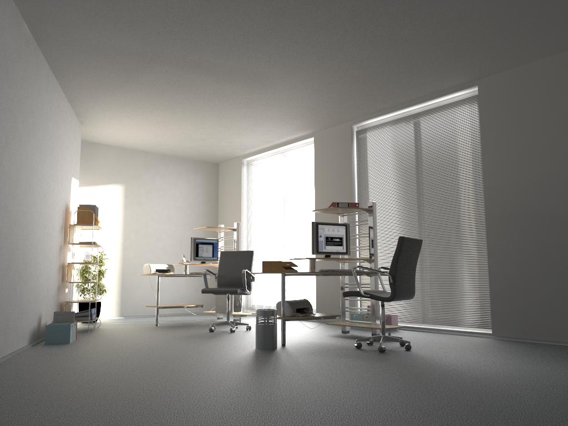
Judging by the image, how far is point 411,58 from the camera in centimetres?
525

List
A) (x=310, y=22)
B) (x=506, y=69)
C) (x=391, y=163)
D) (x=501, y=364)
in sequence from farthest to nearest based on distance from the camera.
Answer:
(x=391, y=163)
(x=506, y=69)
(x=310, y=22)
(x=501, y=364)

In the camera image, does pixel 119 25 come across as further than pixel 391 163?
No

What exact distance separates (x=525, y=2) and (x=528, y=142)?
5.40 feet

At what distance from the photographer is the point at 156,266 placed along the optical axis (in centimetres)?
726

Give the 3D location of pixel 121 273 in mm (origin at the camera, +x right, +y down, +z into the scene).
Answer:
(-2810, 1042, 8519)

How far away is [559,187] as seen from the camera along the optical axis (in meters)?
5.04

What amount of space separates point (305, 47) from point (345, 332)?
3315 millimetres

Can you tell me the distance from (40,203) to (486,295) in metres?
5.01

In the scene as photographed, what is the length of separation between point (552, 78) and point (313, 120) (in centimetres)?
320

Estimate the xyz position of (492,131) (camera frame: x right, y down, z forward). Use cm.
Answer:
(239, -94, 565)

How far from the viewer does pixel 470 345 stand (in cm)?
490

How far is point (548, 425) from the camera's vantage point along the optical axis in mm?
2255

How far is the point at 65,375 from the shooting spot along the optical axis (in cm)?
347

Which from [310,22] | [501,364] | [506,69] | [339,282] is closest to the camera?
[501,364]

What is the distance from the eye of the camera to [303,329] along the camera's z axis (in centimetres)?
650

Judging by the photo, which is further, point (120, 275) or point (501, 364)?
point (120, 275)

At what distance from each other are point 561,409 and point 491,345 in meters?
2.47

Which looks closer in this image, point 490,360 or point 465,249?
point 490,360

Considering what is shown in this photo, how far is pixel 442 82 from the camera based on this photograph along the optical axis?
19.4 feet

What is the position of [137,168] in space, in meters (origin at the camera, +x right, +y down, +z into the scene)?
(-2.66, -0.81, 8.91)

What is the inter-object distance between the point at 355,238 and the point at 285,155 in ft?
9.80

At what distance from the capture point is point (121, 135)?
804 centimetres
